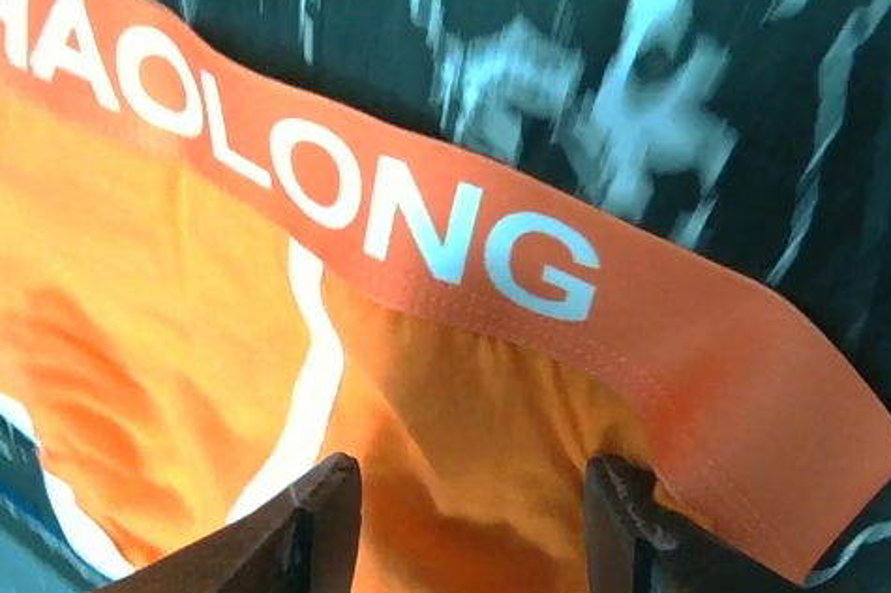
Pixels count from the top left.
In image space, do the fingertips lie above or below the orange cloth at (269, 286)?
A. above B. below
B.
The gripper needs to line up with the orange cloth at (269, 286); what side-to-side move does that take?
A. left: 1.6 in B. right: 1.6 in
A.
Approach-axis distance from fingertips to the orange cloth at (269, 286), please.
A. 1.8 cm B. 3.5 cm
B.
